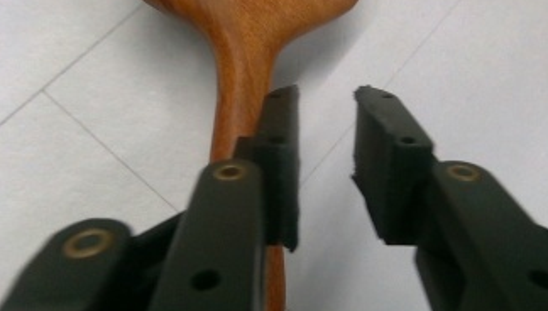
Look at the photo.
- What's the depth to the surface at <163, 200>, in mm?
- Roughly 136 millimeters from the viewpoint.
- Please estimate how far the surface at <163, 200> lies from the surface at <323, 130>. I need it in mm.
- About 66 millimeters apart.
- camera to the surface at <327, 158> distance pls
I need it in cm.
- 14.4 centimeters or so.
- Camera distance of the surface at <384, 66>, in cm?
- I'd estimate 15.2 centimeters.
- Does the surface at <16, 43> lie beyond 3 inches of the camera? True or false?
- true
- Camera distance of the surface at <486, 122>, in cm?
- Its depth is about 15.2 centimeters.
